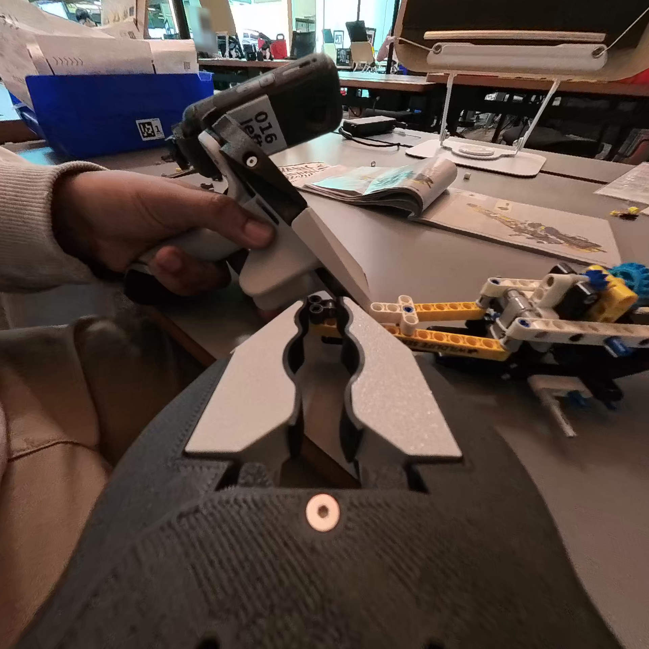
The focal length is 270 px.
1. How far does the camera sit from pixel x=511, y=425?
13.9 cm.
2. What's the distance to pixel x=423, y=138 from the camera position?
62.7 cm.
3. Guess how far pixel x=215, y=231 is from the lens.
15.5 cm.
4. What is the distance between the camera and pixel x=296, y=382?
15.5 cm.
5. i need the depth for pixel x=520, y=395
15.1 cm.
